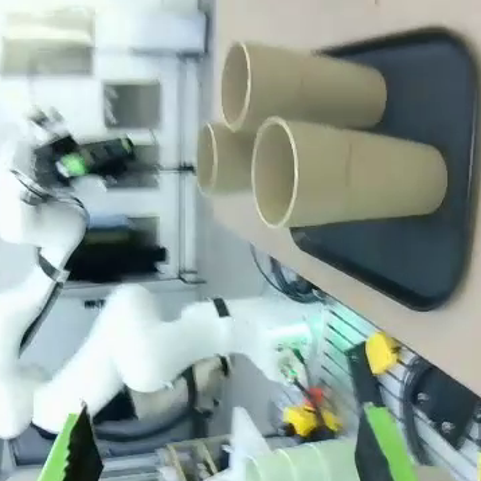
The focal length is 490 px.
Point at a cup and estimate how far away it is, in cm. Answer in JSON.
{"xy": [319, 175], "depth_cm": 34.2}
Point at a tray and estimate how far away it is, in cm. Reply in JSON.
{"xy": [411, 258], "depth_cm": 45.4}
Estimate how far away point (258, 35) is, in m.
0.76
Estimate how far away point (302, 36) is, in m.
0.61
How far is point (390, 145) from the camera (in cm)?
37.8
